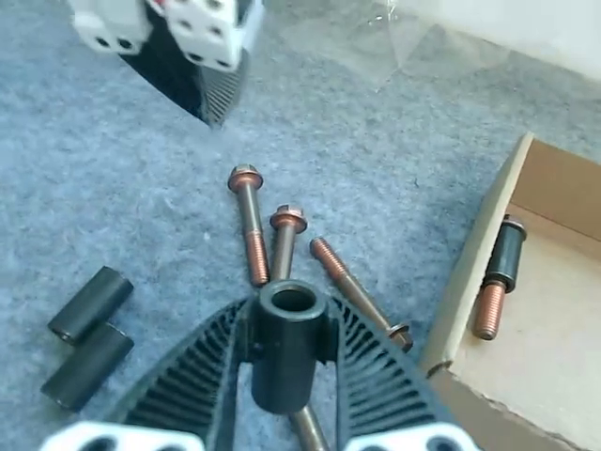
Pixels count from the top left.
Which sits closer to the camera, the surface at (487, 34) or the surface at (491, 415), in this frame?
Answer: surface at (491, 415)
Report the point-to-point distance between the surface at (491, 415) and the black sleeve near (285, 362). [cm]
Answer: 9
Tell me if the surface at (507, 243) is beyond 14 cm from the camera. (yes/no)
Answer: yes
